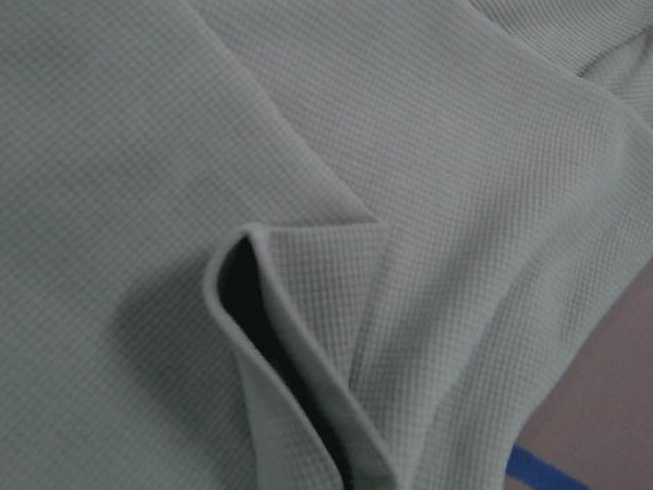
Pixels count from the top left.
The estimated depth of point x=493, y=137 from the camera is 22.1 cm.
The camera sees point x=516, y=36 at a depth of 23.1 cm.
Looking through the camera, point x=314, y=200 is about 18.1 cm away.
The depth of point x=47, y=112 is 15.1 cm.
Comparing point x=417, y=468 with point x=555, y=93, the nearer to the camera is point x=417, y=468.
